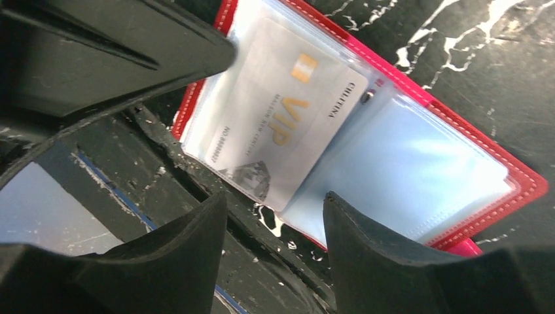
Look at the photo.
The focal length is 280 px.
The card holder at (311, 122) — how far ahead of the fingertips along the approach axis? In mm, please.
17
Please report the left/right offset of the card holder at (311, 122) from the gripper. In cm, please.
right: 1.8
